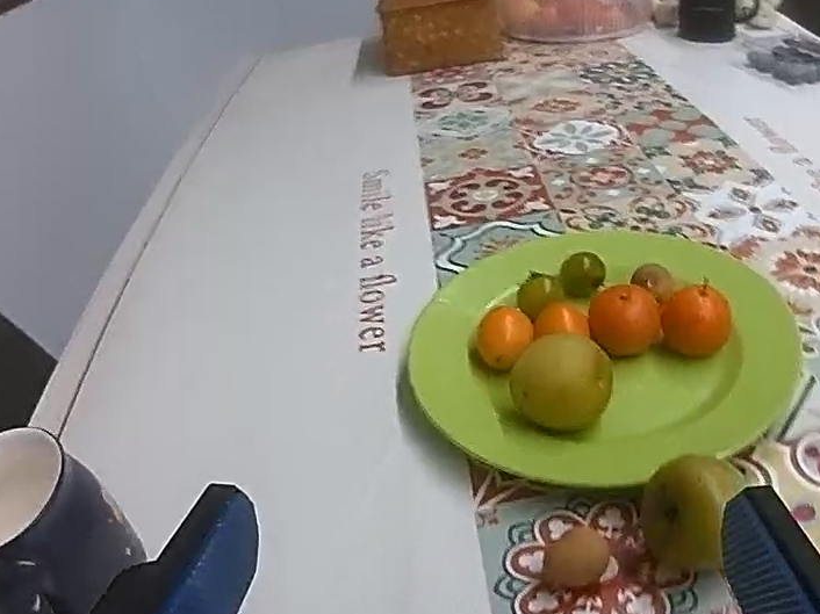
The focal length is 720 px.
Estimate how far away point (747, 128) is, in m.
0.657
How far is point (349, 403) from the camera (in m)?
0.404
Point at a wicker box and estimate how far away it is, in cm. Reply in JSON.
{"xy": [436, 17], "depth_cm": 87.8}
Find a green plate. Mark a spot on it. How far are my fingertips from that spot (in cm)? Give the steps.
Where the fingertips would meet: pixel (488, 492), depth: about 13.1 cm
Green plate: pixel (674, 405), depth: about 36.4 cm
Forward = object depth - fingertip depth = 36.4 - 13.1 = 23.3 cm
Right of the fingertips: about 9.7 cm
Down from the fingertips: about 1.7 cm
Straight-line distance = sqrt(forward^2 + right^2 + down^2) = sqrt(23.3^2 + 9.7^2 + 1.7^2) = 25.3 cm
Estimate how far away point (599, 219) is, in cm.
53.8
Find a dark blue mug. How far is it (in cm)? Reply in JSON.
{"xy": [35, 535], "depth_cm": 23.4}
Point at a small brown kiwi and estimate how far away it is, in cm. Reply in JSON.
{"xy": [577, 557], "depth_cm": 27.8}
